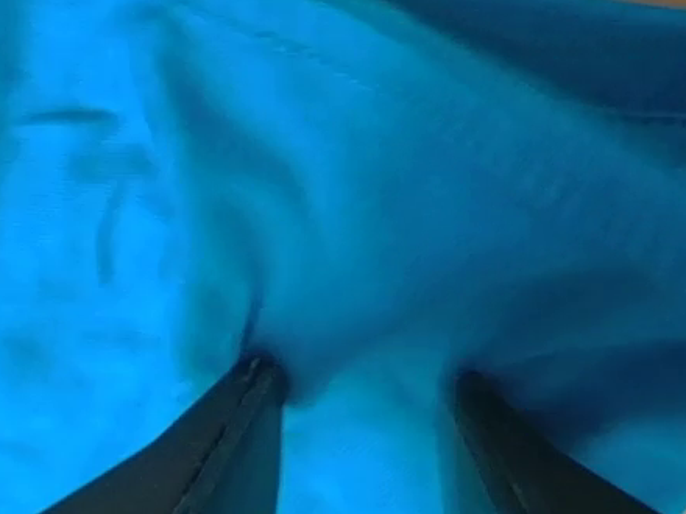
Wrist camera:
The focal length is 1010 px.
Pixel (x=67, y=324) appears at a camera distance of 16.3 centimetres.
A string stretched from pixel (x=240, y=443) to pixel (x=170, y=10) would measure 5.8 centimetres.
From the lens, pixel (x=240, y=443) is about 11.0 centimetres away.
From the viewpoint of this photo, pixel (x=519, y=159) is 11.9 centimetres away.
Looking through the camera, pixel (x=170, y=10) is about 13.2 centimetres away.
